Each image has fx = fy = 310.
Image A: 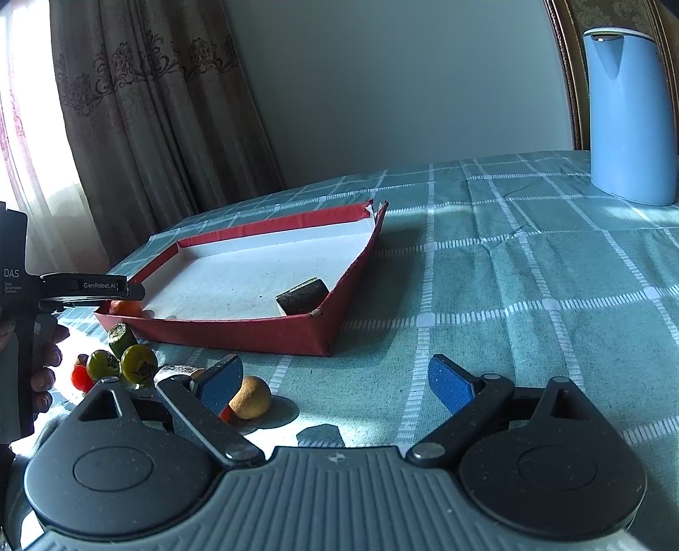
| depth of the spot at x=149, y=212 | 93.8 centimeters |
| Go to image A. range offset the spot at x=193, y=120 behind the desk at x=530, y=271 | 76.8 centimeters |
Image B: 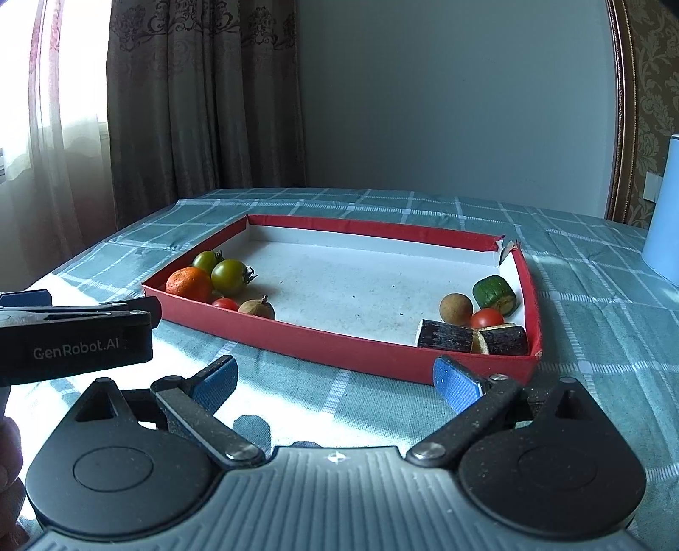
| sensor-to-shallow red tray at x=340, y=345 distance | 18.9 centimeters |
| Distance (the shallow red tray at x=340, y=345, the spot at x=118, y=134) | 88.6 centimeters |
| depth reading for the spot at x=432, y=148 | 106.6 centimeters |
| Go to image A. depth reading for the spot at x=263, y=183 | 136.7 centimeters |
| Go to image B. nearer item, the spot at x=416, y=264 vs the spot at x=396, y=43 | the spot at x=416, y=264 |
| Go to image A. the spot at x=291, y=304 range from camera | 21.1 centimeters |
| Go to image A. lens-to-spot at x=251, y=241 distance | 40.4 centimeters |
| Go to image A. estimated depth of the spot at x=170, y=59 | 82.5 centimeters |
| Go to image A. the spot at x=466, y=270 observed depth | 24.2 centimeters |
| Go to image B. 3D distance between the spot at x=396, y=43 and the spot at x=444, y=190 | 60.5 centimeters |
